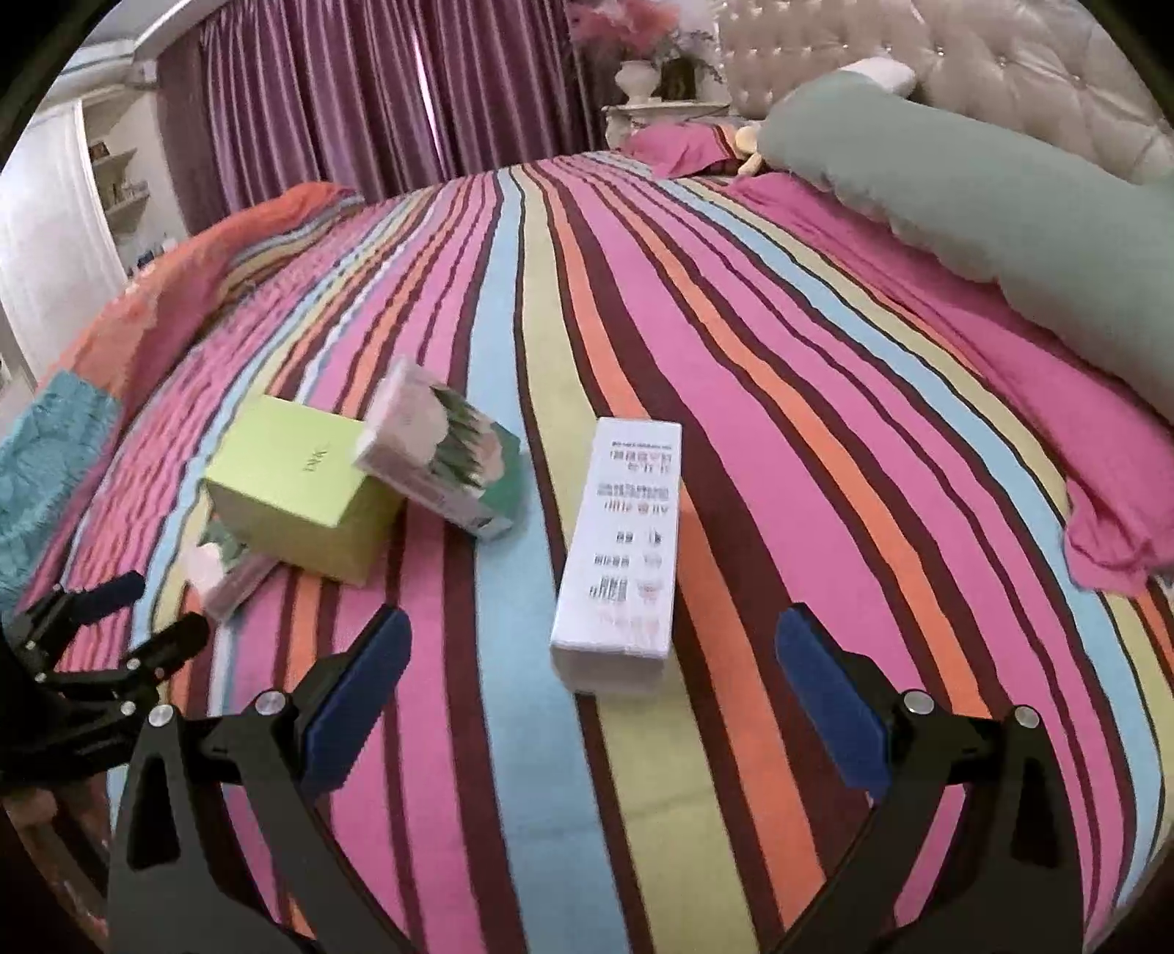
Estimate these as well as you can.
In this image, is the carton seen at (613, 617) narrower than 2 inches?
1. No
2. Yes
2.
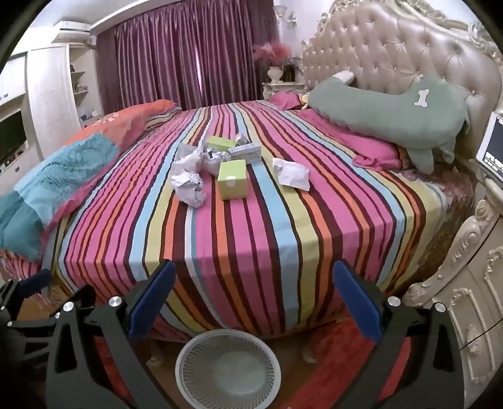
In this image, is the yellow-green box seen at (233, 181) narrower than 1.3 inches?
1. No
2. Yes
1.
